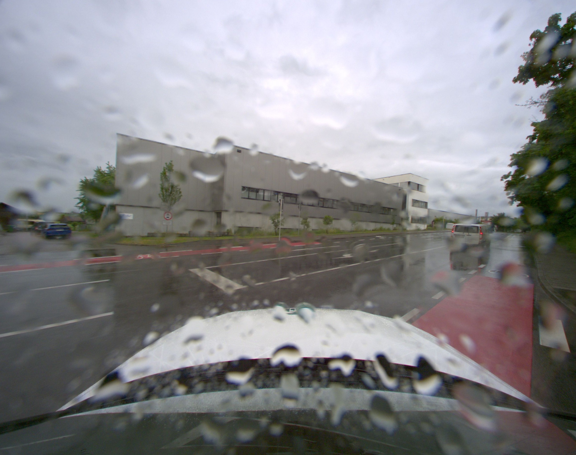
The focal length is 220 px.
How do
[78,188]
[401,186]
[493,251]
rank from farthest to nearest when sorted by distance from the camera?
[78,188]
[401,186]
[493,251]

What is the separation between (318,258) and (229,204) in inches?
689

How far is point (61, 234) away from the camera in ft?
68.3

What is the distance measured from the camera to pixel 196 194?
2720 centimetres

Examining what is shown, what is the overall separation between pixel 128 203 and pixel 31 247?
10.6 metres

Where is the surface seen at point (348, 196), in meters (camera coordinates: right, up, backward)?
(9.30, 4.92, -35.54)

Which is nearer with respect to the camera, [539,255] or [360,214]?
[539,255]

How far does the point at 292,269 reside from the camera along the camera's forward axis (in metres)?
7.23

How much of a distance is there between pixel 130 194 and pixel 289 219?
18396 mm

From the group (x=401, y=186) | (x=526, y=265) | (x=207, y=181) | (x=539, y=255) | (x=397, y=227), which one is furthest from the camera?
(x=401, y=186)

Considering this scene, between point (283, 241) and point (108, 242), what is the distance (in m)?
13.3

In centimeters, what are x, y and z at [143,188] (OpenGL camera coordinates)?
(-1665, 421, -2408)

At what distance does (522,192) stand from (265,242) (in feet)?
71.4

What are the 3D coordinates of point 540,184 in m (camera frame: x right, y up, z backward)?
(20.06, 3.34, -17.43)

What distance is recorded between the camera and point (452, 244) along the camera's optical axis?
15827mm

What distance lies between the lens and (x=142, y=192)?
2410 centimetres

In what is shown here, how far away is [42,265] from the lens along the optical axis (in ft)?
25.3

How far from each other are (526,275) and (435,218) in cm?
7088

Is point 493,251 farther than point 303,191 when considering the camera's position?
No

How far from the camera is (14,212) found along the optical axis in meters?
39.0

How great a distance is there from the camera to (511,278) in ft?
22.2

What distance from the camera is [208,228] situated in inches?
1115
